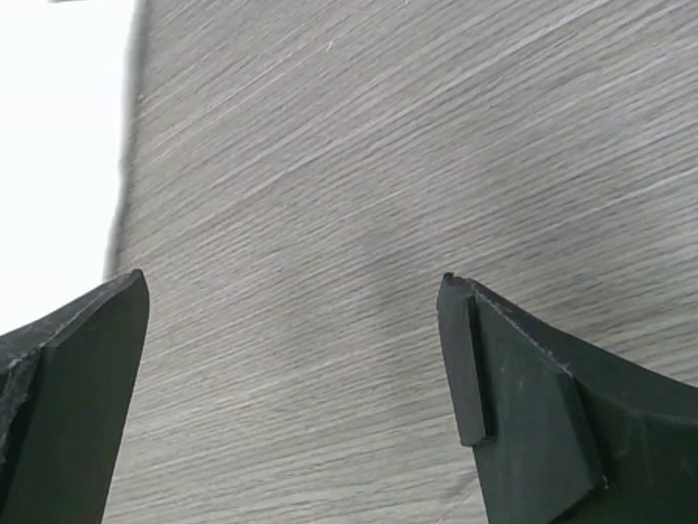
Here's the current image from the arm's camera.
Input: Figure out the depth difference between pixel (364,501) and the closer pixel (611,251)
[inches]
Output: 1.4 in
Input: Figure out the depth difference between pixel (137,39) and the closer pixel (649,94)
[inches]
Output: 5.3 in
Input: Depth reading at pixel (238,41) (inches)?
Output: 11.4 in
Input: Please tell me the depth of pixel (530,45) as seen from the camera. [inches]
Output: 8.5 in
